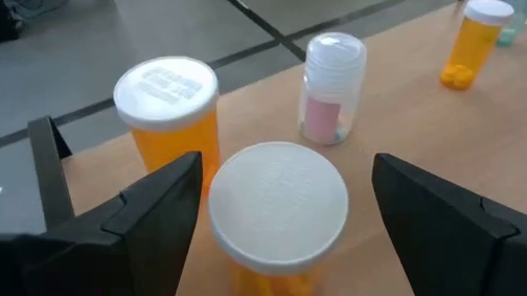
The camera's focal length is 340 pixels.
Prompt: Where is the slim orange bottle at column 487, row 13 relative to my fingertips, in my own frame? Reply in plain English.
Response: It's 13.0 centimeters right, 4.1 centimeters up and 12.2 centimeters forward.

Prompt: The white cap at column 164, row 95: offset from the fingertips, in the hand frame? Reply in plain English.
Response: 5.3 centimeters left, 1.1 centimeters up and 4.3 centimeters forward, relative to the hand.

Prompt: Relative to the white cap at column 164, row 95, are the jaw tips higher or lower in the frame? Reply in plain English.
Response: In the frame, the jaw tips appear lower than the white cap at column 164, row 95.

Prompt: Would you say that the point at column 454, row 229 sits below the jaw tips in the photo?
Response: Yes.

